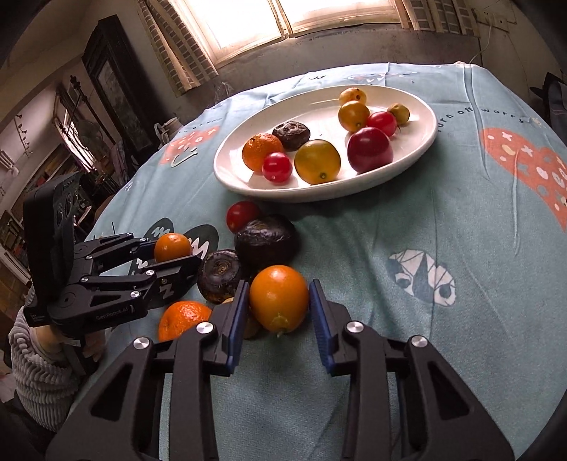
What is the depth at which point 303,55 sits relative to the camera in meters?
0.80

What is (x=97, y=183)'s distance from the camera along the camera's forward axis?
83.70 inches

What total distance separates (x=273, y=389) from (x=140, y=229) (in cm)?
28.5

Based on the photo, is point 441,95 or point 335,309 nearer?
point 335,309

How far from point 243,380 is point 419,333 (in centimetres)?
10.1

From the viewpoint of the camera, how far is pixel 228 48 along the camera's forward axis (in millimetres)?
868

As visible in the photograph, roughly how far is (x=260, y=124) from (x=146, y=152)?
5.577ft

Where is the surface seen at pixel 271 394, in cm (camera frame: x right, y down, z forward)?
(-0.5, 9.0, 9.6)

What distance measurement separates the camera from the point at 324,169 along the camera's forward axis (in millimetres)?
157

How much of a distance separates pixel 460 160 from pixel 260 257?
18.8 centimetres

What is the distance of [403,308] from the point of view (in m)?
0.10

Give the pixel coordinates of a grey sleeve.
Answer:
[39, 369]

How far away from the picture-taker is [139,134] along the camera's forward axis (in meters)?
1.35

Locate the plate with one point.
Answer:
(422, 142)

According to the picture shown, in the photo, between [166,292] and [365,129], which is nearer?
[365,129]

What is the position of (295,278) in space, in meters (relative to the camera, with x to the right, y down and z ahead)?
(0.008, 0.025, 0.114)

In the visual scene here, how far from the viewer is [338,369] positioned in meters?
0.06

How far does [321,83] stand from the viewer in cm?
35.9

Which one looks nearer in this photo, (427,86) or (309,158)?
(309,158)
